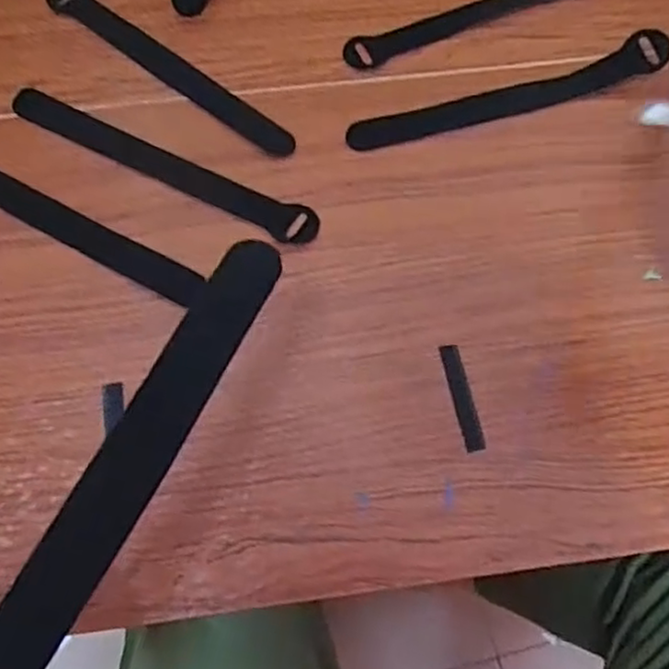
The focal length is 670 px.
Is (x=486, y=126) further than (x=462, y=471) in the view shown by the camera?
Yes

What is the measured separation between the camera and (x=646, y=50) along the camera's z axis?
39.8 centimetres

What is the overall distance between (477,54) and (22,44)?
291mm

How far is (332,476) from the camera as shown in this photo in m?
0.321

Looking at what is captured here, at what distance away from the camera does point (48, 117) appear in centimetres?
40.8

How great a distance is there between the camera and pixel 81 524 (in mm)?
198

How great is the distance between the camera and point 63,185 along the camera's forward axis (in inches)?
15.06

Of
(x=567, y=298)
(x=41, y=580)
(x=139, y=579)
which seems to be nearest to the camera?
(x=41, y=580)

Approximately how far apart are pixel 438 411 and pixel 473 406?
1.7cm

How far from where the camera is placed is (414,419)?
331 millimetres

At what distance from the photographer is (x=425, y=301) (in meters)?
0.352

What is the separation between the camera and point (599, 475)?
0.318 metres

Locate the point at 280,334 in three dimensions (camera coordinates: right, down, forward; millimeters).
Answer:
(-27, 0, 344)

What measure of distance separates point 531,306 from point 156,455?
22.2cm

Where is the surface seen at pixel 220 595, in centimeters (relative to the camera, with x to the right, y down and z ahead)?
(-5.0, 11.4, 30.0)

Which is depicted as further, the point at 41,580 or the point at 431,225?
the point at 431,225

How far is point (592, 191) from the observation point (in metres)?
0.381

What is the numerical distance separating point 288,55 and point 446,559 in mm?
310

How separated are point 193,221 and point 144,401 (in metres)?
0.184

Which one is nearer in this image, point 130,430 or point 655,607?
point 130,430

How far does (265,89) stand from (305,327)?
16.2 centimetres

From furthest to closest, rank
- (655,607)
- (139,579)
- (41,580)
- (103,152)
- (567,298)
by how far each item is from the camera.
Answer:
1. (655,607)
2. (103,152)
3. (567,298)
4. (139,579)
5. (41,580)

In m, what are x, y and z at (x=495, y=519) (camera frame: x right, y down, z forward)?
(0.074, 0.085, 0.310)
